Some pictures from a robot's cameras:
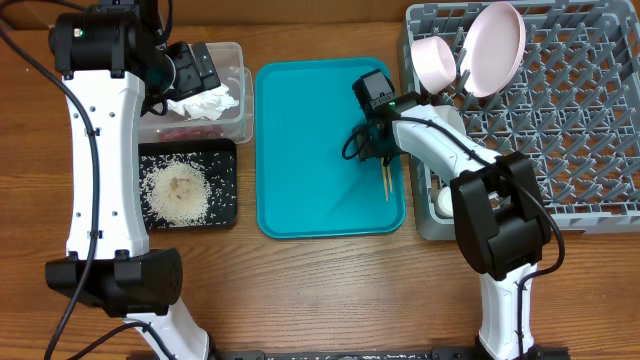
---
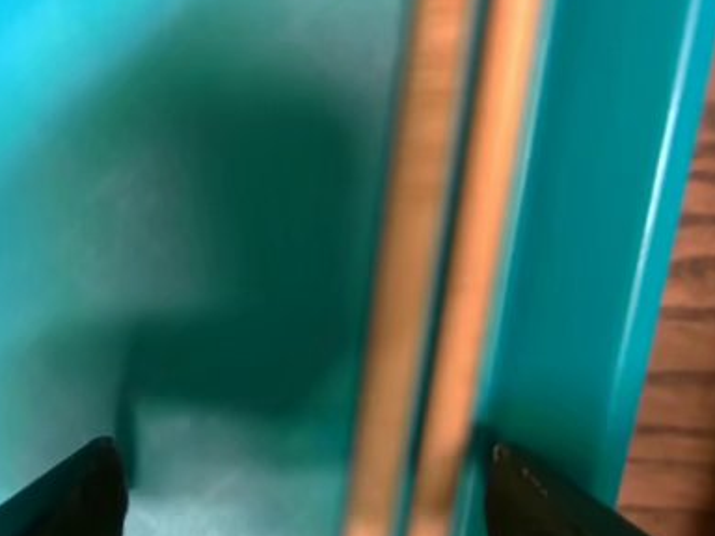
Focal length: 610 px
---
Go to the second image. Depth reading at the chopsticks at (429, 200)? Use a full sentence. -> The camera's distance to the chopsticks at (429, 200) comes out to 9.5 cm.
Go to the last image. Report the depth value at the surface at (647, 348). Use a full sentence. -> The distance between the lens and the surface at (647, 348) is 8.8 cm.
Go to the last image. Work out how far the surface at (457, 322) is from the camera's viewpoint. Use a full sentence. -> The image puts the surface at (457, 322) at a depth of 9.8 cm.
